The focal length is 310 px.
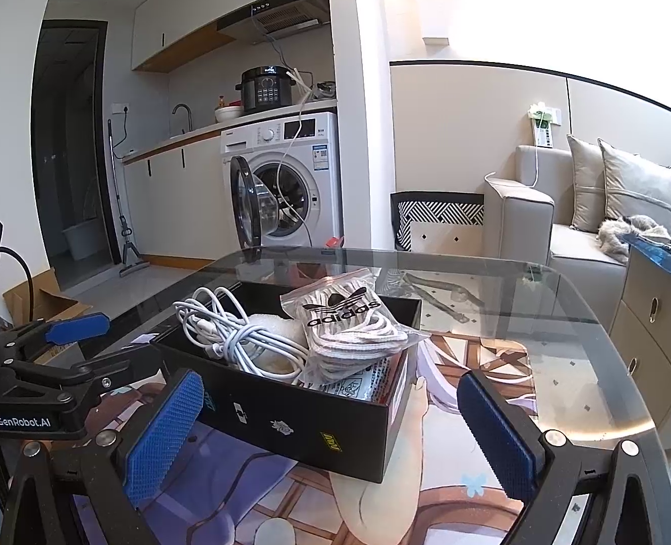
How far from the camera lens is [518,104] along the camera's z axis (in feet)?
4.190

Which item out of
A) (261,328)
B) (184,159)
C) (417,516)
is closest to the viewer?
(417,516)

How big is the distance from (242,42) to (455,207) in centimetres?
188.5

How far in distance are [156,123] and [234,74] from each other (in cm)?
83.1

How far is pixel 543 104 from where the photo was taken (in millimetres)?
1192

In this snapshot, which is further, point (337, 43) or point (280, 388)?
point (337, 43)

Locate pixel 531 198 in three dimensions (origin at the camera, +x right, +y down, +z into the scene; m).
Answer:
(0.625, -0.244, 0.827)

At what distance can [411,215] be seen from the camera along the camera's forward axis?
1.727 metres

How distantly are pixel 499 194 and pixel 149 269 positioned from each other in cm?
228.0

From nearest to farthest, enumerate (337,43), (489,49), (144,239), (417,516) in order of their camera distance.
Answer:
(417,516), (337,43), (489,49), (144,239)

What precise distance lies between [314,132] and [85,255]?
2772 millimetres

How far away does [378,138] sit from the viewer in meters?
1.335

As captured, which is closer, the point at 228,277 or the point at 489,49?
the point at 228,277

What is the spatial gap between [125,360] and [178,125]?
268.9cm

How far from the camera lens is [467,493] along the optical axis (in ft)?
0.464

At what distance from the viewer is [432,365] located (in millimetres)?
268

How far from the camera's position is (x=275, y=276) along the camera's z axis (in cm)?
51.8

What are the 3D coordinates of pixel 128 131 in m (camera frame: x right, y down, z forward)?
(-1.623, -1.135, 1.857)

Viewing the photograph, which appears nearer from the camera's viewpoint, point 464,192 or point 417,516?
point 417,516

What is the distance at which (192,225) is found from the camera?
181.6 centimetres

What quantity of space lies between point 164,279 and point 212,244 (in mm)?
414

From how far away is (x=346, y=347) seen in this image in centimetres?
16.1

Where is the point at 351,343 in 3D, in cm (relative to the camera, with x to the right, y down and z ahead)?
(0.9, 3.8, 16.2)
